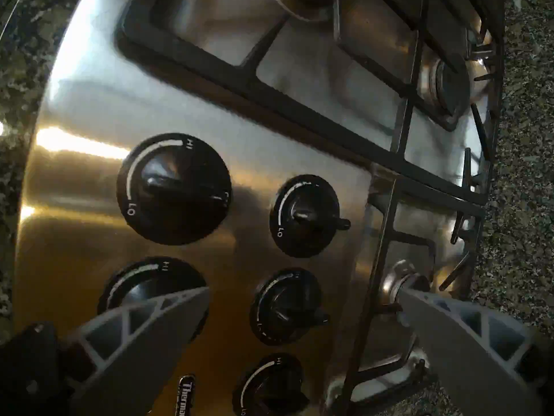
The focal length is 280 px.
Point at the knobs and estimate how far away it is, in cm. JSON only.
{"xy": [174, 187], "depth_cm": 14.3}
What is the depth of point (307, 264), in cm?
23.6
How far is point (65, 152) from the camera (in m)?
0.130
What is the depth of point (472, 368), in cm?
6.3
